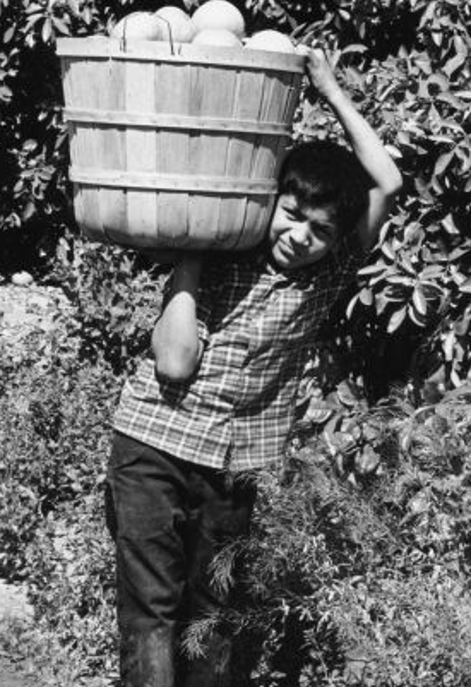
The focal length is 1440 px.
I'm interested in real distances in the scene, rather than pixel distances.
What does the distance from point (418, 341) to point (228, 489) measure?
1567mm

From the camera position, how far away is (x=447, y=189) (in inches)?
162

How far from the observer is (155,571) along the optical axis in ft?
9.41

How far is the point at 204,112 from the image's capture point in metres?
2.57

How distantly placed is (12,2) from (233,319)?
3102 millimetres

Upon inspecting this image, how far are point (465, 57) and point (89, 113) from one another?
5.45ft

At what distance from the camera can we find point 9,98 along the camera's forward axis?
5735mm

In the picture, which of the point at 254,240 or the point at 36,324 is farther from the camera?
the point at 36,324

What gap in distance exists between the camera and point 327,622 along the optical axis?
319 cm

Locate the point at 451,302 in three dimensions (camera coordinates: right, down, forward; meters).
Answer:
(0.60, -0.11, 4.02)

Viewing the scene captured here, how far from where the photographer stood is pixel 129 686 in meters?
2.91

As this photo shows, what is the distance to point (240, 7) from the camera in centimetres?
538

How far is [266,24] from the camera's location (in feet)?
17.0

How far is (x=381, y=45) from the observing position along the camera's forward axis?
5.06 m

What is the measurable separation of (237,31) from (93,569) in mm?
1526

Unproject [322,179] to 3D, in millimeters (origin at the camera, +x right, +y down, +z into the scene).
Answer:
(168, -315, 2769)

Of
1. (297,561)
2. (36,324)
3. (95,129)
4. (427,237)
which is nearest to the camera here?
(95,129)

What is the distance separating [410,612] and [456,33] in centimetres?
178

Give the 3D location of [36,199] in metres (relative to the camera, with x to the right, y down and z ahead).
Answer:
(-0.83, -0.60, 6.02)

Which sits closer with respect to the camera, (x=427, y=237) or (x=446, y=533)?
(x=446, y=533)

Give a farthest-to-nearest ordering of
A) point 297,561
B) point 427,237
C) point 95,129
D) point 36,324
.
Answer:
point 36,324, point 427,237, point 297,561, point 95,129

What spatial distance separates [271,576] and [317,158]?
937 millimetres

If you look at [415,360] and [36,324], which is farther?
[36,324]
